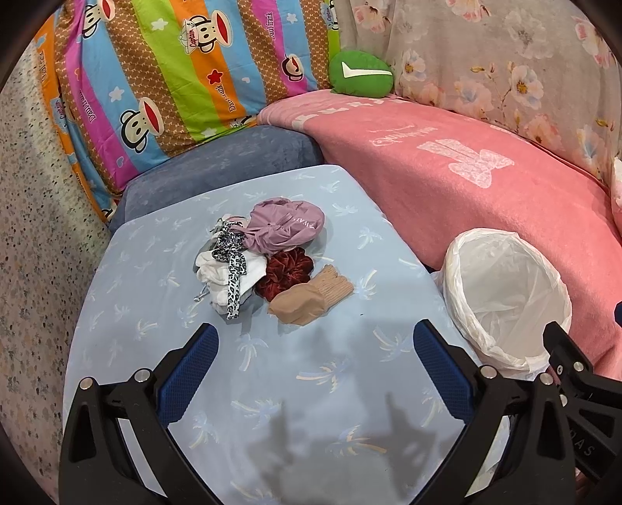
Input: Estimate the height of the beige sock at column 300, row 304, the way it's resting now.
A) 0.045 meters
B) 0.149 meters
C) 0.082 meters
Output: A)
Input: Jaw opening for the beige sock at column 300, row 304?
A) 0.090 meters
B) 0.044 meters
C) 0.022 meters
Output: B)
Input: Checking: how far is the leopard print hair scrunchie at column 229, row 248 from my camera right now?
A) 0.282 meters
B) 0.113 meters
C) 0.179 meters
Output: A)
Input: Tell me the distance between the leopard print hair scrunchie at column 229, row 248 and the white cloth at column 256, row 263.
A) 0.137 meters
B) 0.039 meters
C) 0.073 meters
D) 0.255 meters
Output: B)
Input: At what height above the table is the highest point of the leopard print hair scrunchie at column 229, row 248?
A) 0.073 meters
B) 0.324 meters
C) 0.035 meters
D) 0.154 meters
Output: A)
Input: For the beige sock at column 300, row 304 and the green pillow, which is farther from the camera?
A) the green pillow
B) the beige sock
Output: A)
